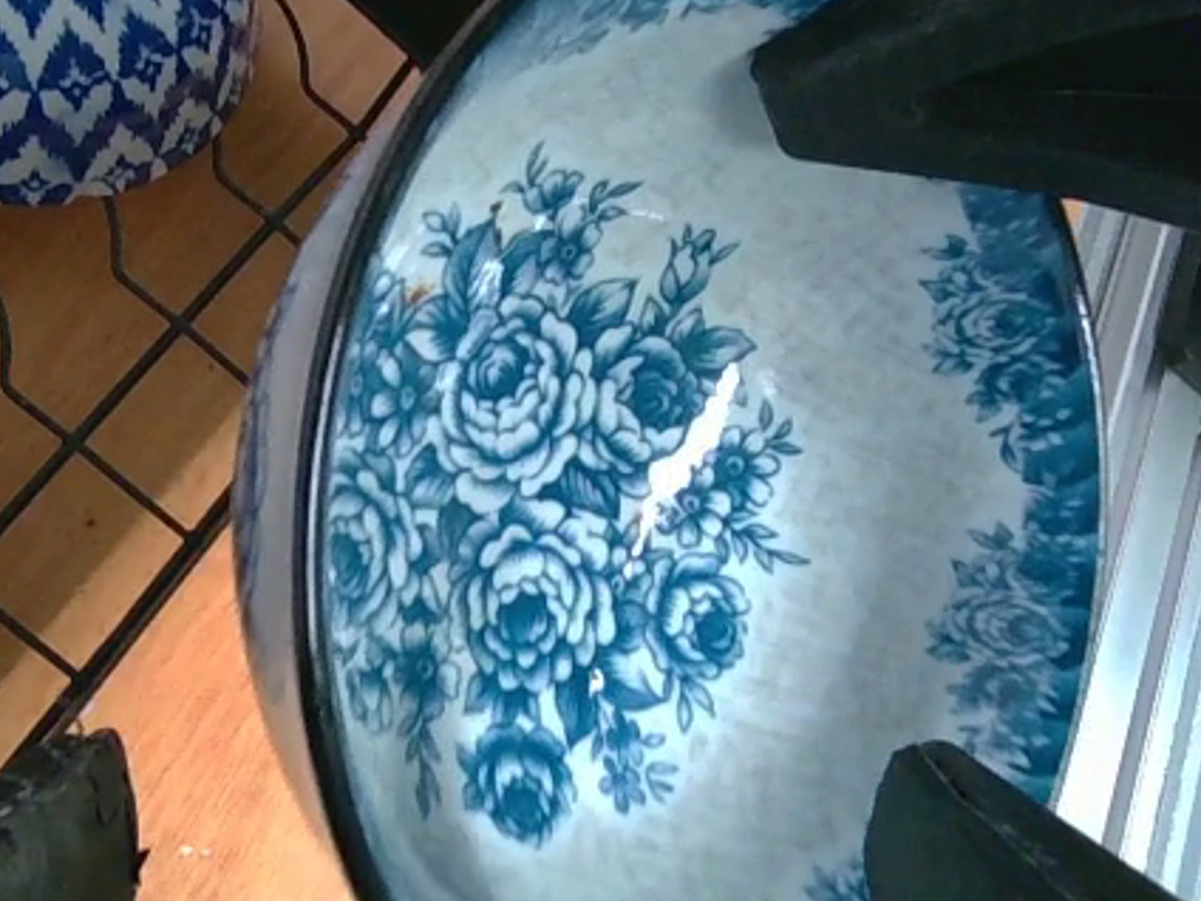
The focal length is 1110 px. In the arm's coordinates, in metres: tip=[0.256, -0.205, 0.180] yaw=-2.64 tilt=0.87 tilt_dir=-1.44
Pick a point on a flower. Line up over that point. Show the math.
Flower: pixel (516, 777)
Going straight down, the gripper lands at: (406, 799)
Gap right in the image ≈ 0.018 m
Gap up in the image ≈ 0.003 m
Image right, in the arm's axes = (cos(yaw), sin(yaw)) = (cos(-2.64), sin(-2.64)) = (-0.877, -0.481)
Image up, in the arm's axes = (-sin(yaw), cos(yaw)) = (0.481, -0.877)
Move = gap right · image right + gap up · image up = 0.018 · (-0.877, -0.481) + 0.003 · (0.481, -0.877) = (-0.014, -0.011) m
New position = tip + move = (0.256, -0.205) + (-0.014, -0.011) = (0.242, -0.216) m
Length of the move = √((-0.014)² + (-0.011)²) = 0.018 m
Lined up before moving (within 0.02 m)? 0.018 < 0.02, so yes
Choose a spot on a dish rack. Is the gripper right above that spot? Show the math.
Dish rack: pixel (247, 216)
Going straight down, the gripper lands at: (406, 799)
Gap right in the image ≈ -0.002 m
Gap up in the image ≈ 0.142 m
Image right, in the arm's axes = (cos(yaw), sin(yaw)) = (cos(-2.64), sin(-2.64)) = (-0.877, -0.481)
Image up, in the arm's axes = (-sin(yaw), cos(yaw)) = (0.481, -0.877)
Move = gap right · image right + gap up · image up = -0.002 · (-0.877, -0.481) + 0.142 · (0.481, -0.877) = (0.070, -0.124) m
New position = tip + move = (0.256, -0.205) + (0.070, -0.124) = (0.326, -0.329) m
Length of the move = √(0.070² + (-0.124)²) = 0.142 m
Lined up (within 0.02 m)? 0.142 ≥ 0.02, so no
